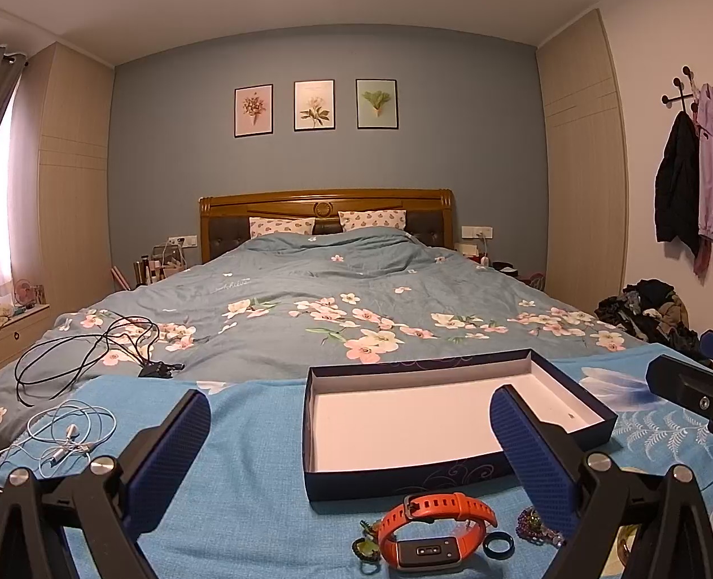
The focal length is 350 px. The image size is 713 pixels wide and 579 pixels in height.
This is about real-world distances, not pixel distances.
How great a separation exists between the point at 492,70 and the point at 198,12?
2258 millimetres

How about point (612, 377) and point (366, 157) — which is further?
point (366, 157)

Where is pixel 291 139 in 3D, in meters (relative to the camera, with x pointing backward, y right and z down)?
(-2.303, -0.461, -1.080)

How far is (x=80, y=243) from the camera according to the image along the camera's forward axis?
199.7 cm

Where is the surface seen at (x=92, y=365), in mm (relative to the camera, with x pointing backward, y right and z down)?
(-611, -600, 172)

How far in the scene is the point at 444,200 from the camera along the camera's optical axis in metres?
2.383

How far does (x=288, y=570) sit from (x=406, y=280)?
130.6 centimetres

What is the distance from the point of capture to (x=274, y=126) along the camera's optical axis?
2.275 metres

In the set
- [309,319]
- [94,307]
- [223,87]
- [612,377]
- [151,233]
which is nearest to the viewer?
[612,377]

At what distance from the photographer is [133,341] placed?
79.2 cm

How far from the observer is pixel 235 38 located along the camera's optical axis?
6.859 feet

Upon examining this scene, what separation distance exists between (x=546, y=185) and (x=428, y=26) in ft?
5.230

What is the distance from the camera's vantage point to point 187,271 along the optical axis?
1.614 m

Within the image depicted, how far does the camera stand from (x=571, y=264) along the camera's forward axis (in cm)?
221.1

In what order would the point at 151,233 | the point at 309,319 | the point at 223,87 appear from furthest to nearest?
1. the point at 151,233
2. the point at 223,87
3. the point at 309,319

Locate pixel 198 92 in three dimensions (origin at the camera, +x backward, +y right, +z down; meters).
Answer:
(-2.178, -1.209, -1.528)

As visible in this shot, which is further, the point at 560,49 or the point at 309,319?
the point at 560,49

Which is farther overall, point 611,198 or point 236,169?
point 236,169

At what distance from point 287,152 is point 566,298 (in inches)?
91.99

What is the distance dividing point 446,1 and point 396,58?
62.8 cm

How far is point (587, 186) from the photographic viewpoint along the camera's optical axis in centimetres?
192.9

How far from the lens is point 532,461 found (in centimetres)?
7.8

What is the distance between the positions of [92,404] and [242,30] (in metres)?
2.827
